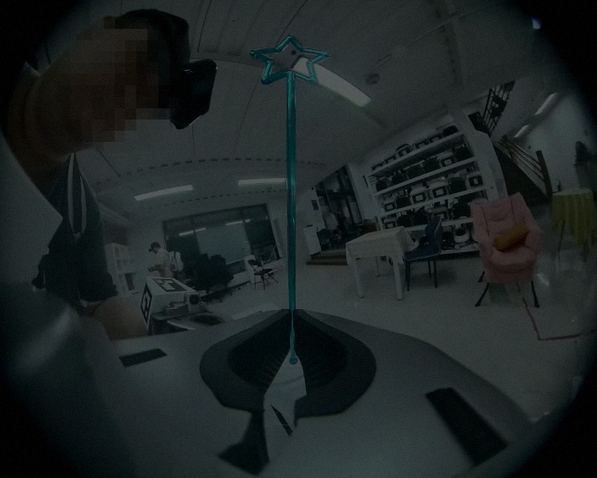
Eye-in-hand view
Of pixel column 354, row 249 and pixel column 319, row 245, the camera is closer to pixel column 354, row 249.
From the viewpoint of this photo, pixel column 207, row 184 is 3.07 meters away.
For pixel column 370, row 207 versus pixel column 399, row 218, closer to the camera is pixel column 399, row 218.
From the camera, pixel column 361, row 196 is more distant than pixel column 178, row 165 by 4.48 meters.
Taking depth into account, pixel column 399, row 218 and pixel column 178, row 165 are 4.27 meters apart.
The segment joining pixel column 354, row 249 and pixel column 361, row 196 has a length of 5.89 meters.
